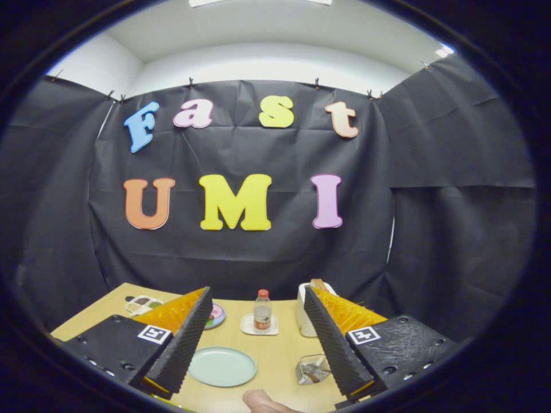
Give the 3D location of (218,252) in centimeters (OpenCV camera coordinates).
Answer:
(-27.8, 25.9, 86.2)

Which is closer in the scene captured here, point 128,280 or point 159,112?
point 128,280

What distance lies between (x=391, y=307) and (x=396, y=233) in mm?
486

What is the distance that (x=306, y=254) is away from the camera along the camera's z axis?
90.0 centimetres

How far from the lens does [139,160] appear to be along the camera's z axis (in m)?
0.806

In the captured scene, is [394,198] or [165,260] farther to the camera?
[394,198]

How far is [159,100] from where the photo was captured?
82.5 centimetres

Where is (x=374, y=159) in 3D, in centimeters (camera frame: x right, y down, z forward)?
(57.1, -30.7, 91.9)

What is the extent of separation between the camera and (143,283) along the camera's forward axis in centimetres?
77.3

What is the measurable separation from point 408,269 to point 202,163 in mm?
1215

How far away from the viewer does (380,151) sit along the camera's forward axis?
91.3 cm

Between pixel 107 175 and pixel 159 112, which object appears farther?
pixel 159 112

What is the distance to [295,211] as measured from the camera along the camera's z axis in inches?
35.66

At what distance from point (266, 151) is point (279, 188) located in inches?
9.12

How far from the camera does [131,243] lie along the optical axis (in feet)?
2.543

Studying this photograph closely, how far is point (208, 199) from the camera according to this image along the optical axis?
866 millimetres

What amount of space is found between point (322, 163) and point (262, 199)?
0.385 m

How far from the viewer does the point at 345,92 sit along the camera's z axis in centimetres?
97.2

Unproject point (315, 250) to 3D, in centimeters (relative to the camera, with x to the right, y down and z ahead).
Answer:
(20.6, 25.4, 90.6)

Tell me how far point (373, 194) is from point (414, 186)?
245 mm

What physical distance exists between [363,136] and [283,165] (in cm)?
53.9
